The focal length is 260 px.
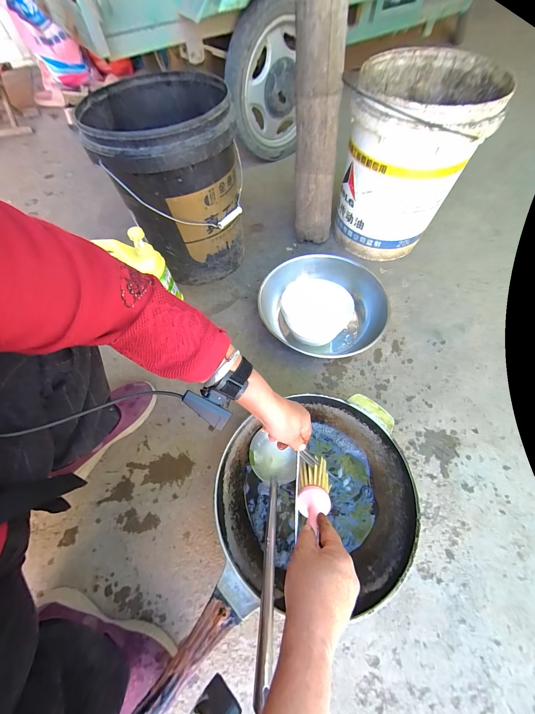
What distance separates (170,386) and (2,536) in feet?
1.183

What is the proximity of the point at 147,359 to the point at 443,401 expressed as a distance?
615 mm

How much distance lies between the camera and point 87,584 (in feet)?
1.501

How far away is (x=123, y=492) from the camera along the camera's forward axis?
0.524 metres

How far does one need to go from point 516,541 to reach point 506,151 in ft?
4.677

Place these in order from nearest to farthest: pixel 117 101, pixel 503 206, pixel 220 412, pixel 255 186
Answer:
pixel 220 412 < pixel 117 101 < pixel 503 206 < pixel 255 186

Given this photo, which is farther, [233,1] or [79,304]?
[233,1]

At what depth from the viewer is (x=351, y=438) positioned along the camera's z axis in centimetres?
52.4

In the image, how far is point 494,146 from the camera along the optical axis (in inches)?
42.49

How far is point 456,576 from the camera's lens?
1.455 ft

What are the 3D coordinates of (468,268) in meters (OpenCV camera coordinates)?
(0.598, -0.264, 0.774)

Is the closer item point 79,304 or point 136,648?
point 79,304

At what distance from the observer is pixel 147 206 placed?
0.542m

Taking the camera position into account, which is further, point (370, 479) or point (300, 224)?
point (300, 224)

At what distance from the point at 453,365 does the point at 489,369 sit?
0.261ft

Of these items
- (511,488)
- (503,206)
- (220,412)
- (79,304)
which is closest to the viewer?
(79,304)

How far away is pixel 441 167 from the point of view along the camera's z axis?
56.0 cm

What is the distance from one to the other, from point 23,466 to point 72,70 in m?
2.241

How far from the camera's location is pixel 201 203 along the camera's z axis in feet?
1.875

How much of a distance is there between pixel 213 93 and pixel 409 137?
1.488ft

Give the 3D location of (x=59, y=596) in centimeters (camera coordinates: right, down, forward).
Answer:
(-34.9, 40.1, 43.6)

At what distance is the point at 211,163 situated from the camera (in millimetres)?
513

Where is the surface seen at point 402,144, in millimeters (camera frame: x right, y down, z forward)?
(276, -432, 530)
